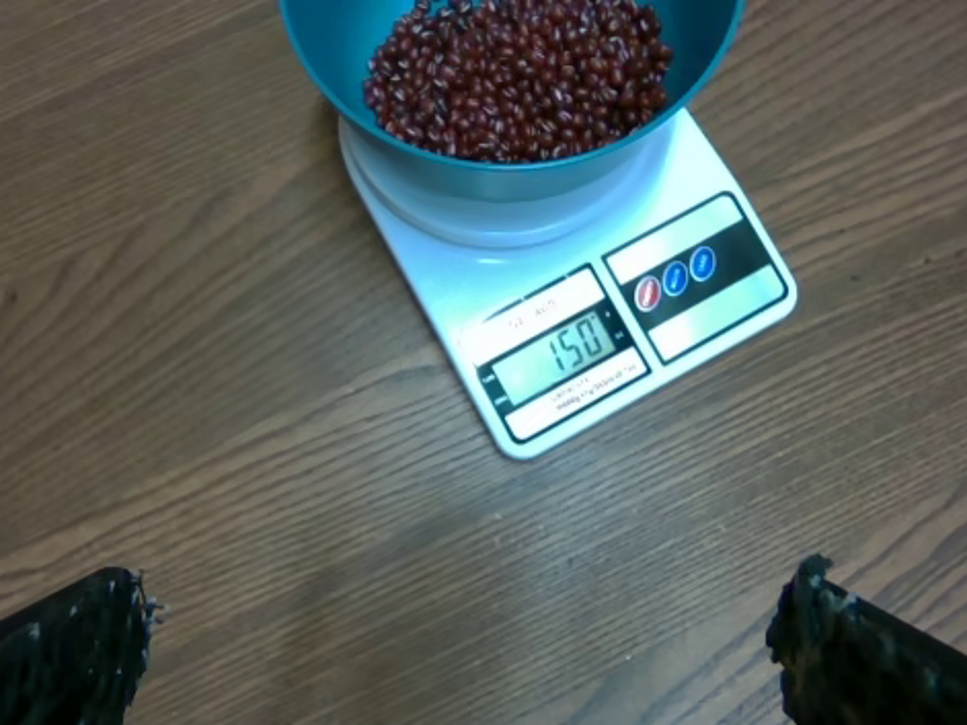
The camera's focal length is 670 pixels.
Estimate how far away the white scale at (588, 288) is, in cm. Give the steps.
Actual size ≈ 15.1 cm
Edge pixels: (419, 299), (707, 141)
Size in pixels = √((707 - 419)² + (299 - 141)²) = 328 px
Distance from the camera = focal length · actual size / size in pixels = 670 · 15.1 / 328 = 30.8 cm
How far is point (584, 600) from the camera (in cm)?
28.6
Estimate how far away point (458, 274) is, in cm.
29.6
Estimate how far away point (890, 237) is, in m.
0.32
